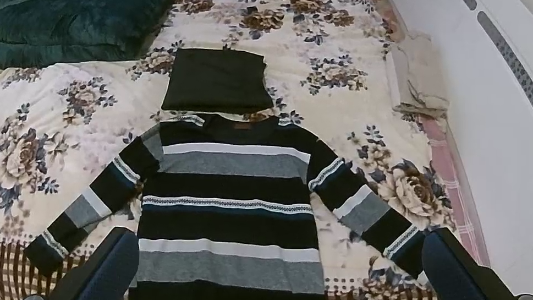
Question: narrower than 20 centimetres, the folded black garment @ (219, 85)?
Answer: No

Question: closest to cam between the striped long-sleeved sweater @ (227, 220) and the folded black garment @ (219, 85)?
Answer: striped long-sleeved sweater

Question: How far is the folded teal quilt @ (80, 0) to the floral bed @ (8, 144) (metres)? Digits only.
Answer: 0.595

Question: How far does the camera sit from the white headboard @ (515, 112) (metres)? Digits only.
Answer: 0.779

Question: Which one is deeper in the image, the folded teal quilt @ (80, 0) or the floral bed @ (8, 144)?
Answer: folded teal quilt

